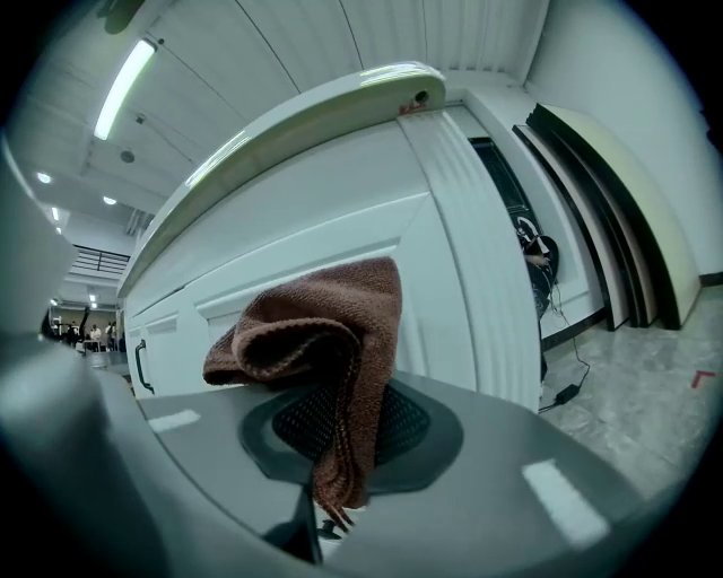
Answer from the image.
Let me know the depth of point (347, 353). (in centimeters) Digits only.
8.3
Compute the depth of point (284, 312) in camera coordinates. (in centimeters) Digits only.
9.3
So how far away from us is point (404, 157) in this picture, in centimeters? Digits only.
12.1
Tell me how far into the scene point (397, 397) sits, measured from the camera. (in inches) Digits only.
2.8
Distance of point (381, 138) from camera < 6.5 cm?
No.
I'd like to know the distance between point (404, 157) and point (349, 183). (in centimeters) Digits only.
5.1
